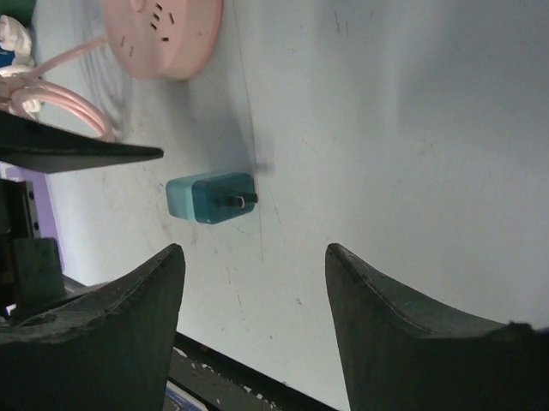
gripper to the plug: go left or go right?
left
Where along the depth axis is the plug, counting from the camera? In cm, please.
approximately 22.0 cm
